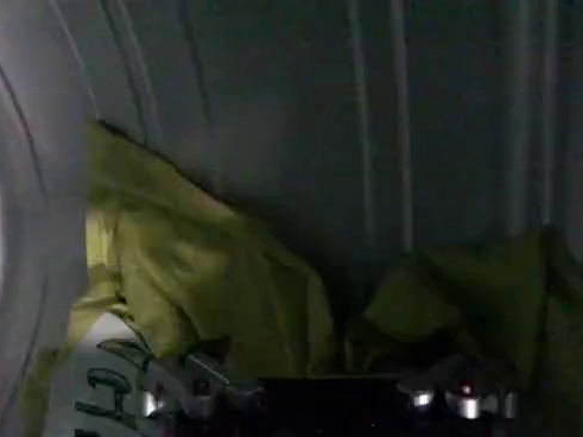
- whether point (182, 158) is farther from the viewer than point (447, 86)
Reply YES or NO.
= YES
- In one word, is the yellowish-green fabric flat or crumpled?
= Crumpled
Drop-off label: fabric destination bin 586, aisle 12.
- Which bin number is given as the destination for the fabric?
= Bin 586
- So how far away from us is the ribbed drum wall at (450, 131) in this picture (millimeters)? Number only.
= 187
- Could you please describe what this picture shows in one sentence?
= The picture shows yellowish-green fabric and a white item with dark green markings against a grey, ribbed, curved wall, with part of a gripper along the bottom edge.
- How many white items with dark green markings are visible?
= One item
